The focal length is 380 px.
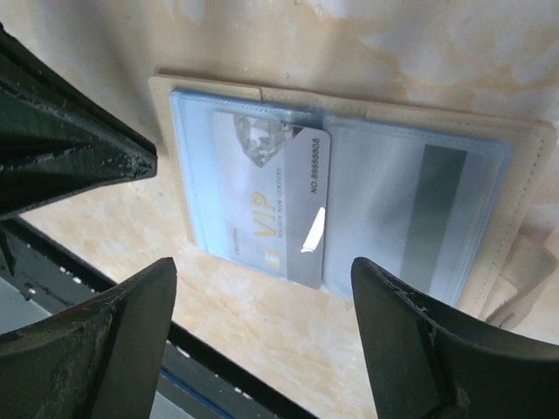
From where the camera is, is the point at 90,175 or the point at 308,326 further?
the point at 308,326

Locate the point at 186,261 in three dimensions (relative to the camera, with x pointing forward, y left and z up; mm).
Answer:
(252, 62, -35)

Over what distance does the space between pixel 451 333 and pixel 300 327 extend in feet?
0.544

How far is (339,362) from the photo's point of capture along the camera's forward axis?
234mm

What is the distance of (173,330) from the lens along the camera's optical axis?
12.89 inches

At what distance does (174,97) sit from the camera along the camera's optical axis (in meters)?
0.168

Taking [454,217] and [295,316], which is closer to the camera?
[454,217]

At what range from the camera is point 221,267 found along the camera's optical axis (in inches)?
9.33

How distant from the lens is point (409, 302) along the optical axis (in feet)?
0.319

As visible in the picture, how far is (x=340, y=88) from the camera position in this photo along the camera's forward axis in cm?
14.0

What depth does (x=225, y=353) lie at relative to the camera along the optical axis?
11.80 inches

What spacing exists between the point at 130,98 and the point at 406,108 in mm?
136

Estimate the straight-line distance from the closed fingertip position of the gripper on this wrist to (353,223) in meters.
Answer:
0.047

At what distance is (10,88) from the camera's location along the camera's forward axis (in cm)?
12.8

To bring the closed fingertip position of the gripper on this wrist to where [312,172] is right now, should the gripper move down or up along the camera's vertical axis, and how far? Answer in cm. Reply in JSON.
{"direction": "up", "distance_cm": 3.7}

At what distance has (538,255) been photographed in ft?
0.452

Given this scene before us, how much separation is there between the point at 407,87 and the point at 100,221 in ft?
0.767

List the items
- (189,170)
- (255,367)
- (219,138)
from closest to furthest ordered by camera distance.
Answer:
(219,138) → (189,170) → (255,367)

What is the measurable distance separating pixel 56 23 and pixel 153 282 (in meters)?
0.155

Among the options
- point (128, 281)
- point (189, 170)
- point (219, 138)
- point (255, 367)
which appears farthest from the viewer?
point (255, 367)

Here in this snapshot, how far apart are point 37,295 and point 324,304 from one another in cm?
36.8

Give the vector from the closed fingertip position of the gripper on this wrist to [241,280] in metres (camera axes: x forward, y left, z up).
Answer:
(0.086, 0.017, -0.023)

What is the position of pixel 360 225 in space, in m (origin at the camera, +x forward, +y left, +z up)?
(0.169, -0.036, -0.007)

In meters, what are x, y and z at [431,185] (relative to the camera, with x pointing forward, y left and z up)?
(0.144, -0.058, 0.009)

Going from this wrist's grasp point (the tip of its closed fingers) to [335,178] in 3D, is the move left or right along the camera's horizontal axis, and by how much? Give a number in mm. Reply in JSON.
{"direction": "right", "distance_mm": 30}

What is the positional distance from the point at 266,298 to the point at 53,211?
19.7cm

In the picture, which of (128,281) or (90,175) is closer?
(128,281)
